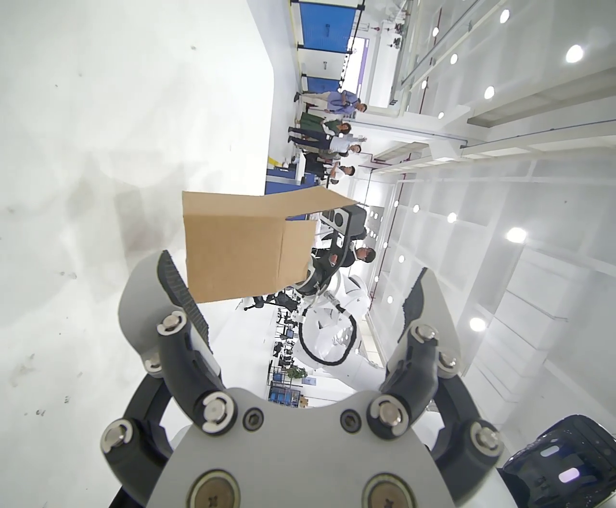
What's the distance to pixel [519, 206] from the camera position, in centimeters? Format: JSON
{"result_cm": 411.2}
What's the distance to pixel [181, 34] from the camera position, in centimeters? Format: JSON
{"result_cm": 21.2}
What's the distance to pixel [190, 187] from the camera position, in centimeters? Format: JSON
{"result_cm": 28.7}
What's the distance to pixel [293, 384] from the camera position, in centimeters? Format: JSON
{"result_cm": 637.2}
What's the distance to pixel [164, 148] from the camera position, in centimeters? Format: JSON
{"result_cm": 22.4}
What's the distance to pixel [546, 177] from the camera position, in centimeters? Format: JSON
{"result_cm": 367.7}
